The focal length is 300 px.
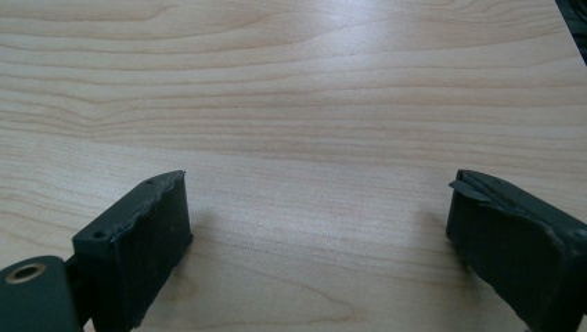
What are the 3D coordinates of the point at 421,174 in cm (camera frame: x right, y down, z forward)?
(4.8, 0.4, 11.3)

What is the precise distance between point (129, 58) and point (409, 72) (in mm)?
129

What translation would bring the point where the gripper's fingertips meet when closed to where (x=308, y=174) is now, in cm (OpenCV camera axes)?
(-0.3, -0.3, 0.0)

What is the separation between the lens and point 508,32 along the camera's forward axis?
0.486 feet

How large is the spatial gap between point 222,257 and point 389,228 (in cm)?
5.7

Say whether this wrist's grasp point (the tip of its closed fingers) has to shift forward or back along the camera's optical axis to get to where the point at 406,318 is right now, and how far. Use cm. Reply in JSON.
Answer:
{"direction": "back", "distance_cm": 2.2}

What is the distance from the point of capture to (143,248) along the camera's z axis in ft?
0.208

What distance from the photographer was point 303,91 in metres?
0.130

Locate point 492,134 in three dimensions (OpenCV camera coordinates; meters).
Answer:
(0.080, -0.012, 0.121)

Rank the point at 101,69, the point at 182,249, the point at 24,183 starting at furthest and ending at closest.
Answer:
the point at 101,69
the point at 24,183
the point at 182,249

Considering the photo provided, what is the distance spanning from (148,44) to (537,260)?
0.165 metres

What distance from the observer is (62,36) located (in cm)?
14.7

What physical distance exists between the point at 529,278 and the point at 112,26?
7.48 inches

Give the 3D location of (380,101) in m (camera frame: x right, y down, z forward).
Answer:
(0.037, -0.027, 0.128)

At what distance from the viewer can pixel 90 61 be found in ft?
0.457

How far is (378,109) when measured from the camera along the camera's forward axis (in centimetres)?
12.6

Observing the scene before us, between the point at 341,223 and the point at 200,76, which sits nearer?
the point at 341,223

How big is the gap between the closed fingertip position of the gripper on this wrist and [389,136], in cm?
3.6

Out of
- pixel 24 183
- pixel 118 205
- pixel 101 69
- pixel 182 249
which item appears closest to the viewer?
pixel 118 205

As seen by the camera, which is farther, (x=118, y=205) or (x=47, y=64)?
(x=47, y=64)

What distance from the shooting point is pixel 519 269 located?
0.065m

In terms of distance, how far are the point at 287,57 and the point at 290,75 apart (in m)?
0.011

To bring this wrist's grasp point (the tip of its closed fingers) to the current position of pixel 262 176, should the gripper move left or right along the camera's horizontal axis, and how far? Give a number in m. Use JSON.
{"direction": "left", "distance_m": 0.020}

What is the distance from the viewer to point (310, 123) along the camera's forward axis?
4.84 inches

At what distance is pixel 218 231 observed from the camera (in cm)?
10.3

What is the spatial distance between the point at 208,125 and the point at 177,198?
5.1 cm

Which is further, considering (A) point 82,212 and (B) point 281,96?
(B) point 281,96
